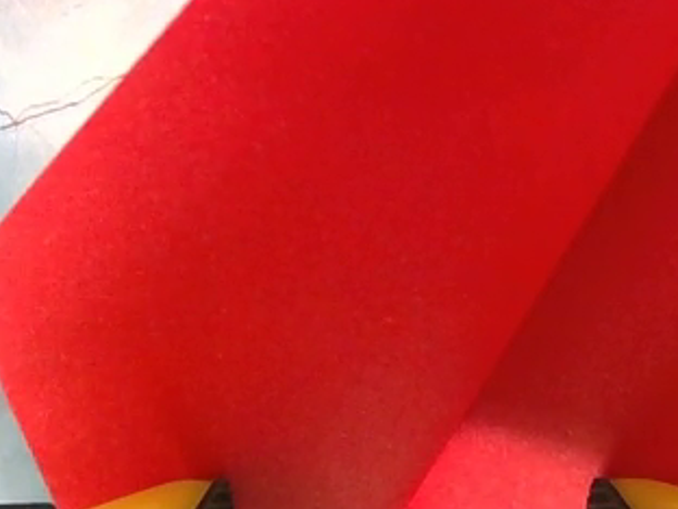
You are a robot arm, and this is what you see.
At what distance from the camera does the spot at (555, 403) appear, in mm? Roughly 84 millimeters
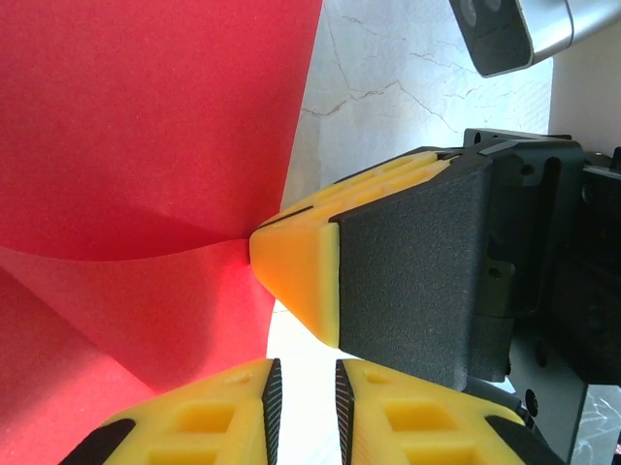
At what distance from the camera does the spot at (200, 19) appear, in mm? Roughly 93 millimeters
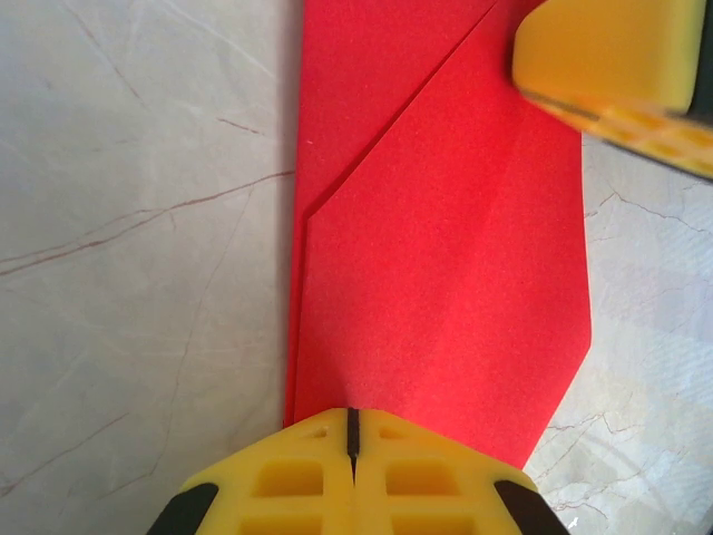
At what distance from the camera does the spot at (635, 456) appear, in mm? Roughly 198 millimeters
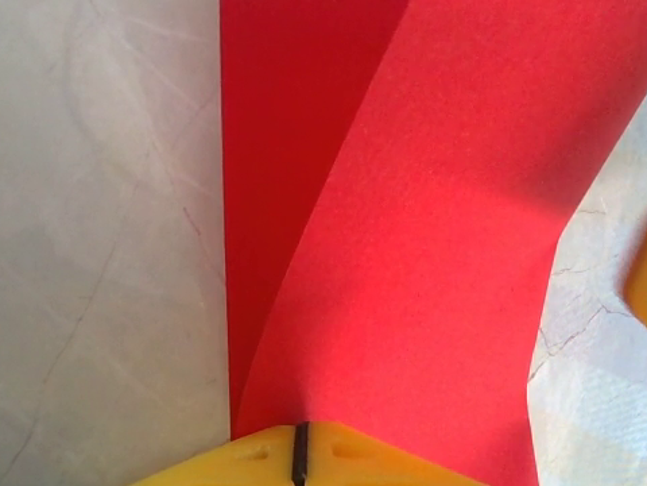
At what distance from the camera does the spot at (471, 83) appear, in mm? Roughly 99 millimeters
